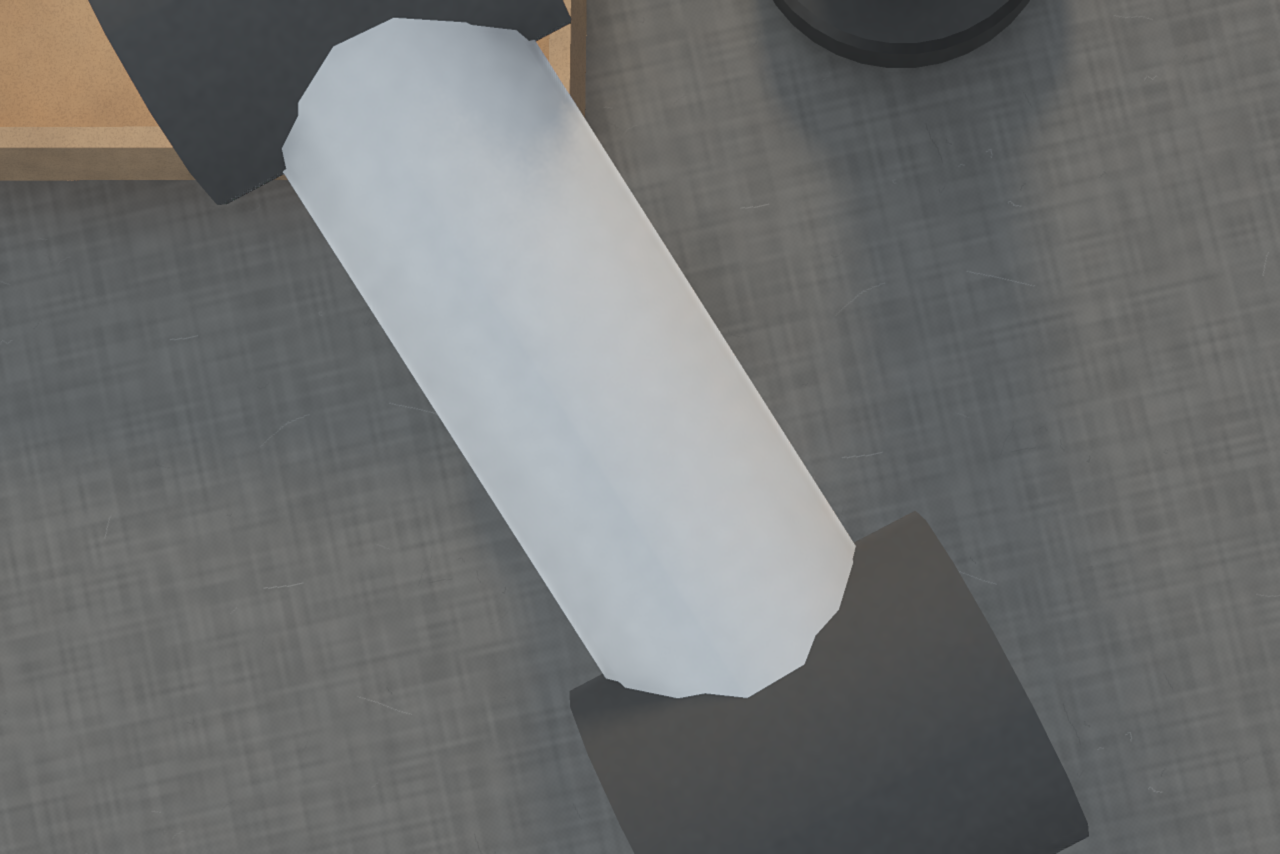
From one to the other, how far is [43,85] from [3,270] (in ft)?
0.287

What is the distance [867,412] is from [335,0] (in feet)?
2.106

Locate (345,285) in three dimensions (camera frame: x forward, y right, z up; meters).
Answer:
(1.213, -0.134, 0.064)

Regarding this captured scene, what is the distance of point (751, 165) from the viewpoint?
3.957 feet

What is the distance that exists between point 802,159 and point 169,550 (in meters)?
0.337

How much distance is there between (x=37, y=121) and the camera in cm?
122.7

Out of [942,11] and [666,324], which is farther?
[942,11]

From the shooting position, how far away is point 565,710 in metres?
1.188

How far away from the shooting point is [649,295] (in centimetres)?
59.5

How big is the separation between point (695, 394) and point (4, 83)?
28.46 inches

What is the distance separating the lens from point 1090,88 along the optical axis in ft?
3.934

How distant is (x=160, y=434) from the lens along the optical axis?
3.978 feet

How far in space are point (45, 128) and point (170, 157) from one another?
5.5cm

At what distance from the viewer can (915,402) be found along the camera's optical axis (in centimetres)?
119.1

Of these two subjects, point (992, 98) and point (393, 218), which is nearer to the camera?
point (393, 218)

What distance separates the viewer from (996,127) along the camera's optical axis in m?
1.200

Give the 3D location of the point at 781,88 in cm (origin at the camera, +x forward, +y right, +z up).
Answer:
(120.8, 6.4, 15.4)

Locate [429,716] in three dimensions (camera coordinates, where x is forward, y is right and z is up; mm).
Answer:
(1192, -94, -130)

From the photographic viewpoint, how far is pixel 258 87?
0.585 metres

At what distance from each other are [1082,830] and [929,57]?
63.7 cm
